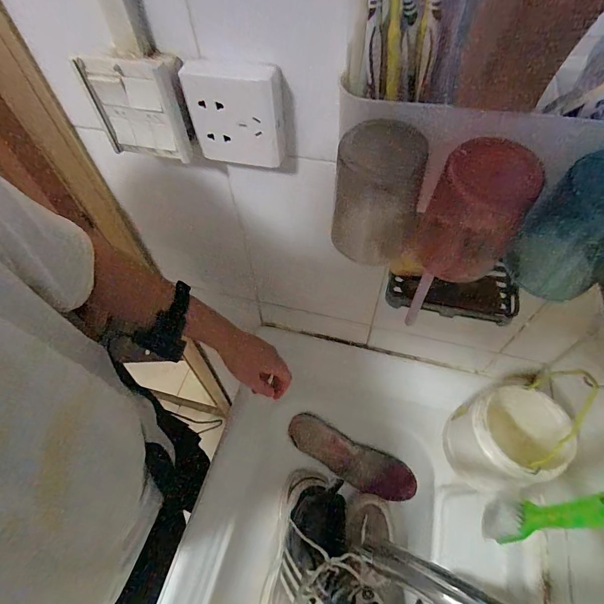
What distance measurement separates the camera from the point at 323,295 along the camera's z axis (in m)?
0.583

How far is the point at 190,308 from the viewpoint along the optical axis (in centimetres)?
51.8

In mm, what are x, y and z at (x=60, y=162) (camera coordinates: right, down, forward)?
(-300, -173, 461)

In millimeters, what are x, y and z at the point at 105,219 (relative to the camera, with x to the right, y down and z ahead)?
(-280, -117, 527)

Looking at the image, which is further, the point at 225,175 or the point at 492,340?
the point at 492,340

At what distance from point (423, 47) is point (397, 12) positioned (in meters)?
0.026

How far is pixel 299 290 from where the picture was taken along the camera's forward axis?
23.05 inches

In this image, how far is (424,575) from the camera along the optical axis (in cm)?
24.1

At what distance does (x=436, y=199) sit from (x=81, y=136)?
400 mm

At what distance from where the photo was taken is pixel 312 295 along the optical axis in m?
0.589

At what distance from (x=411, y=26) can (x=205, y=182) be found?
0.953 feet

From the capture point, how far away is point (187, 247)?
55.4cm

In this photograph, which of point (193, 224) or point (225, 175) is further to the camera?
point (193, 224)

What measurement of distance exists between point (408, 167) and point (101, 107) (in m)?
0.288

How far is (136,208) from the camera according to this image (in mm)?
509

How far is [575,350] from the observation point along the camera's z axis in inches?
20.41

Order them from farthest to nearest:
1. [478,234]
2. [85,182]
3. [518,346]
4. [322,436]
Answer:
[322,436] > [518,346] > [85,182] > [478,234]

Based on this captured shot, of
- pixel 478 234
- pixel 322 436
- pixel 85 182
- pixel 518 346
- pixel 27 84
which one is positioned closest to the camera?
pixel 478 234

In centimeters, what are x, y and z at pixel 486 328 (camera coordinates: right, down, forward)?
(27.0, 3.9, 54.2)

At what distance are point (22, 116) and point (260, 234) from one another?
0.295m

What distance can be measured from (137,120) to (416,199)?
26.8cm

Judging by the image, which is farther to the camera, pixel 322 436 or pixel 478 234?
pixel 322 436

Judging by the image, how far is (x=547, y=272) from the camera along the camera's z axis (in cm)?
31.3
